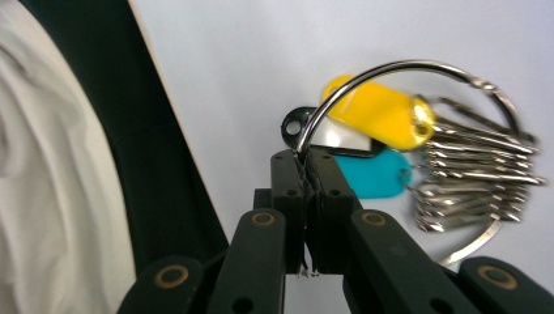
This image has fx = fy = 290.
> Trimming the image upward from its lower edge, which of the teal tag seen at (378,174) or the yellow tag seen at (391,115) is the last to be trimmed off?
the yellow tag
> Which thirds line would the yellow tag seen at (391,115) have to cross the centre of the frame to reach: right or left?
left
